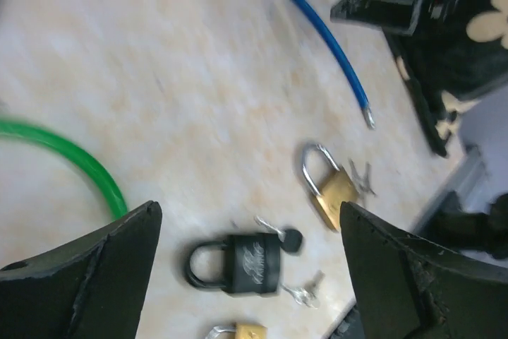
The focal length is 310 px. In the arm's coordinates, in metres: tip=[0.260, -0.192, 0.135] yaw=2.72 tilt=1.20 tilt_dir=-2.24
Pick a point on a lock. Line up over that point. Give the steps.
Lock: pixel (336, 191)
Spot straight below the gripper: (168, 225)
Error right in the picture ≈ 0.192 m
Error up in the picture ≈ 0.048 m
Picture right, in the arm's axes = (cos(yaw), sin(yaw)) = (cos(2.72), sin(2.72)) = (-0.912, 0.409)
Picture up, in the arm's axes = (-sin(yaw), cos(yaw)) = (-0.409, -0.912)
Move = error right * picture right + error up * picture up = 0.192 * (-0.912, 0.409) + 0.048 * (-0.409, -0.912) = (-0.195, 0.035) m
Goal = tip + move = (0.260, -0.192) + (-0.195, 0.035) = (0.065, -0.157) m
Distance to move = sqrt((-0.195)^2 + 0.035^2) = 0.198 m
Already lined up (within 0.02 m)? 0.198 >= 0.02, so no
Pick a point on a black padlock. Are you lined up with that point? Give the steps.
Black padlock: pixel (252, 250)
Spot straight below the gripper: (168, 225)
Error right in the picture ≈ 0.069 m
Error up in the picture ≈ -0.019 m
Picture right, in the arm's axes = (cos(yaw), sin(yaw)) = (cos(2.72), sin(2.72)) = (-0.912, 0.409)
Picture up, in the arm's axes = (-sin(yaw), cos(yaw)) = (-0.409, -0.912)
Move = error right * picture right + error up * picture up = 0.069 * (-0.912, 0.409) + (-0.019) * (-0.409, -0.912) = (-0.055, 0.046) m
Goal = tip + move = (0.260, -0.192) + (-0.055, 0.046) = (0.205, -0.146) m
Distance to move = sqrt((-0.055)^2 + 0.046^2) = 0.072 m
Lined up (within 0.02 m)? 0.072 >= 0.02, so no
